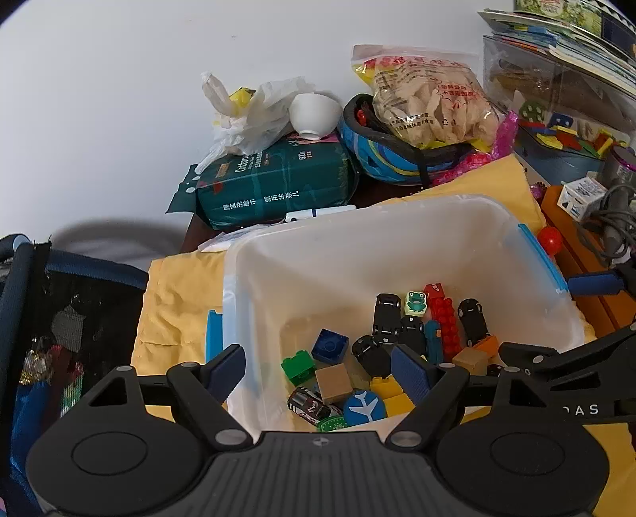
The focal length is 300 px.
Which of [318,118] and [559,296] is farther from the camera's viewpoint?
[318,118]

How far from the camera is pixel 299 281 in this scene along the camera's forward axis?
0.967 feet

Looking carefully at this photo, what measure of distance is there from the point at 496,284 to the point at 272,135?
425 mm

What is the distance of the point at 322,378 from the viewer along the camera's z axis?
0.258 m

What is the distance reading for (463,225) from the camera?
26.9 cm

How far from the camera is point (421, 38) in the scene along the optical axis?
0.401m

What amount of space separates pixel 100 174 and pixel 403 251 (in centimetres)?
71.9

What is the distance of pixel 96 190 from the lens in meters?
0.585

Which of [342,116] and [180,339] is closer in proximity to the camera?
[180,339]

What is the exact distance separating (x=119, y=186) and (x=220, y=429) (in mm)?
765

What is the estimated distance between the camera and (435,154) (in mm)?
420

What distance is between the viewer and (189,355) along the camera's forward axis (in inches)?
12.70

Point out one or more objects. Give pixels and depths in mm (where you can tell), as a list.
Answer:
- dark mesh basket (59, 318)
- white bowl (313, 115): 442 mm
- green tissue pack (274, 186): 452 mm
- blue plane badge (364, 407): 244 mm
- clear plastic bin (357, 238)

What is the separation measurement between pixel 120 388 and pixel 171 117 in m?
0.615

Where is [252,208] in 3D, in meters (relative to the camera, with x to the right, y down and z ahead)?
(-0.110, -0.125, 0.477)

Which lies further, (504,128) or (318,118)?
(318,118)

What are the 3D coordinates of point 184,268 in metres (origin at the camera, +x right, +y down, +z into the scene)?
(-0.189, -0.020, 0.391)

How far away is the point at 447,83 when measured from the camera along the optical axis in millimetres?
374
